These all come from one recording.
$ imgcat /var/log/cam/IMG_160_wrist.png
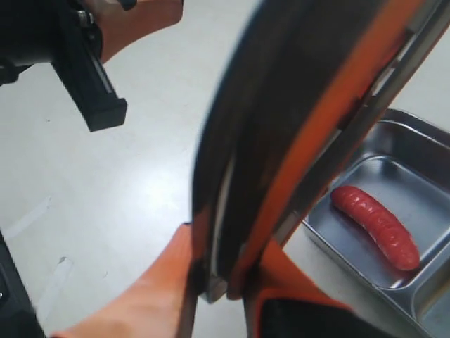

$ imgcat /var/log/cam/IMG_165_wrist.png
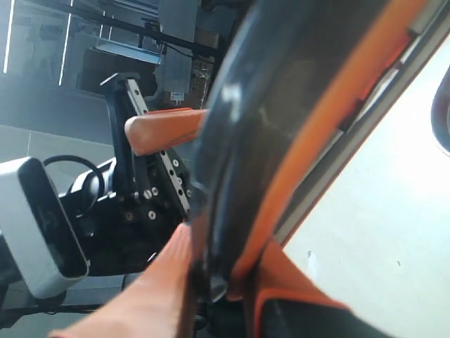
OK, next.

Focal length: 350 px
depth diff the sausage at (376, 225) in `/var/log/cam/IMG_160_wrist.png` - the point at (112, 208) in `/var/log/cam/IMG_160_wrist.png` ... -11.9cm
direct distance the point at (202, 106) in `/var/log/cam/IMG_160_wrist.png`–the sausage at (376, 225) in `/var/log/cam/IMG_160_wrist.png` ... 29.4cm
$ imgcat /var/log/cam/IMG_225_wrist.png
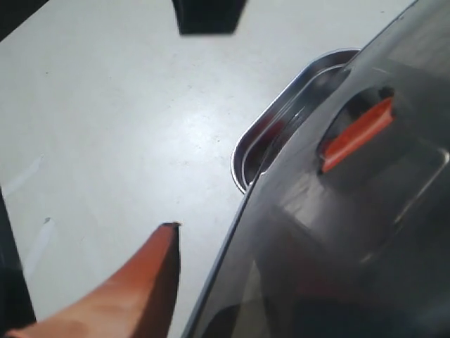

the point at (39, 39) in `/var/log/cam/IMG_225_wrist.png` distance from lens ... 67.4cm
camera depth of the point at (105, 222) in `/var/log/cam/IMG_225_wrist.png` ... 39.0cm
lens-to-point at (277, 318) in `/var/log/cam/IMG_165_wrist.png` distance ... 6.4cm
